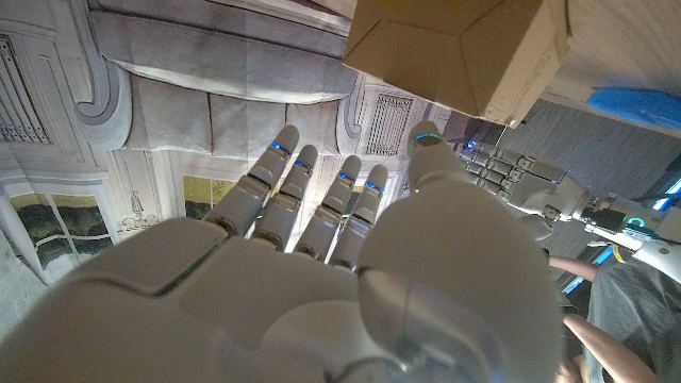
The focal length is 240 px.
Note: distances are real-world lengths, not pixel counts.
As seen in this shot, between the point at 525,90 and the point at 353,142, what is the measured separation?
60.5 cm

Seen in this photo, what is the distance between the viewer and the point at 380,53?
0.676ft

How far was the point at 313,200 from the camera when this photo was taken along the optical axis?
854 mm

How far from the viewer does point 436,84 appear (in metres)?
0.176

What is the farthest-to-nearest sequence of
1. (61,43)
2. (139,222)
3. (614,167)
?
(614,167), (139,222), (61,43)

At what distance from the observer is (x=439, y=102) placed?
177mm

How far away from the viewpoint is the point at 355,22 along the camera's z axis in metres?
0.222

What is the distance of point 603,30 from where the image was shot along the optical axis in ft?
0.620

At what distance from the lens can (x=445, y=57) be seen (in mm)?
168

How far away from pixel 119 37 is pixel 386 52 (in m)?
0.568

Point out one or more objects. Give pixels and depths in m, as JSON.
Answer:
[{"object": "cardboard box", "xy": [462, 53], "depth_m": 0.161}]

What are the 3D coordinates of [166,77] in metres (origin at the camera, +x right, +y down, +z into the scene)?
(-0.389, -0.251, 0.524)

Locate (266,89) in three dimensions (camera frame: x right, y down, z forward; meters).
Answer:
(-0.186, -0.249, 0.583)

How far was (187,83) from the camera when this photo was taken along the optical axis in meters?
0.542

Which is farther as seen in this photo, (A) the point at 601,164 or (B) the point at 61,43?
(A) the point at 601,164

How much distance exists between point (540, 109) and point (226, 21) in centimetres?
201.0

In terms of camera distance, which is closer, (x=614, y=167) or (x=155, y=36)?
(x=155, y=36)

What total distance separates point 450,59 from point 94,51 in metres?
0.652
